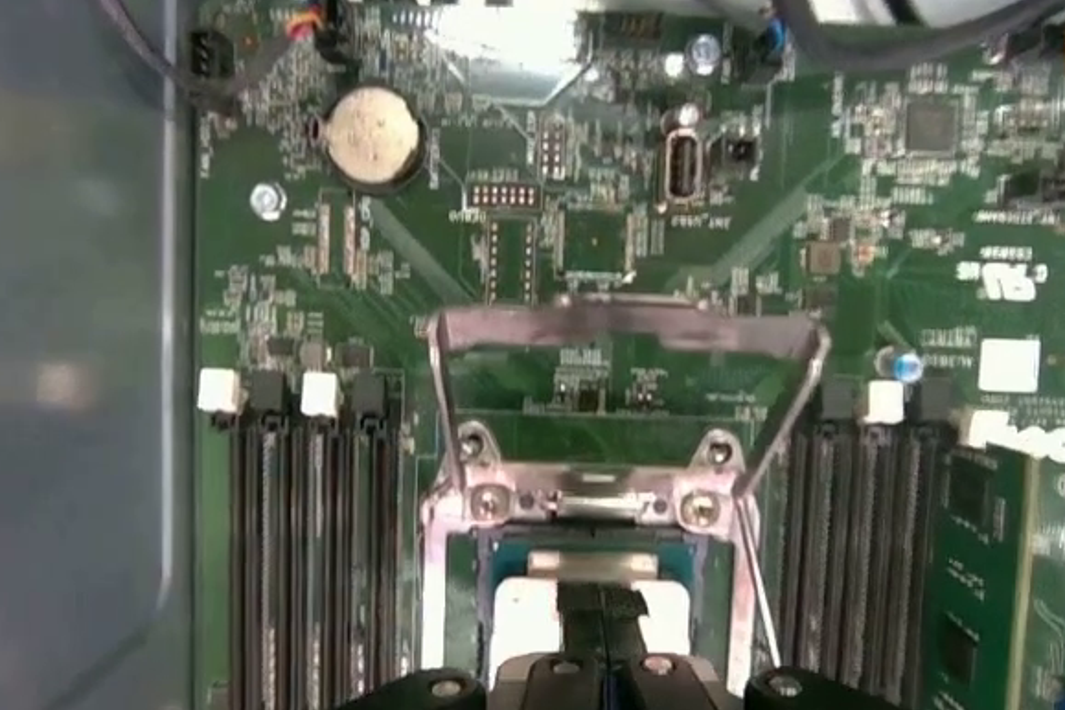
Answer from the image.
the chip at (933,120) span across (mm) = 12
depth reading for the chip at (933,120) (mm) = 164
